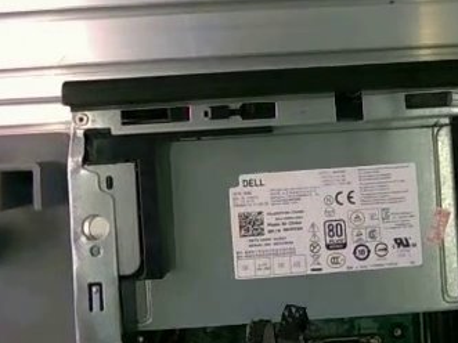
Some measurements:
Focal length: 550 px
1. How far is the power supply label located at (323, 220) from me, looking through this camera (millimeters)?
The estimated depth of the power supply label located at (323, 220) from the camera is 223 mm.
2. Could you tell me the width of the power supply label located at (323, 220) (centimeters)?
The breadth of the power supply label located at (323, 220) is about 4.2 cm.
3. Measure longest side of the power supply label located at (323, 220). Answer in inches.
Based on the photo, the length of the power supply label located at (323, 220) is estimated at 3.0 in.
